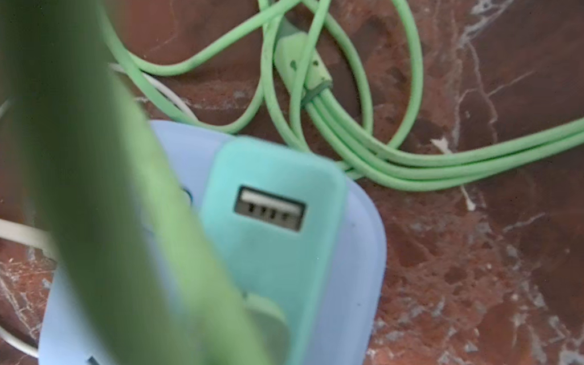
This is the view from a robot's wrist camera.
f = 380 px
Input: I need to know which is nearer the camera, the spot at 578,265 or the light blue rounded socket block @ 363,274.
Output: The light blue rounded socket block @ 363,274
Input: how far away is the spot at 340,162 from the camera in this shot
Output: 14.5 cm
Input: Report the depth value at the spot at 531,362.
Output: 15.1 cm
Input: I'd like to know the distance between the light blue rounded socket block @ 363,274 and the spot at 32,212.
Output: 12.9 cm
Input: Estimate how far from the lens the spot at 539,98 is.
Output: 15.7 cm
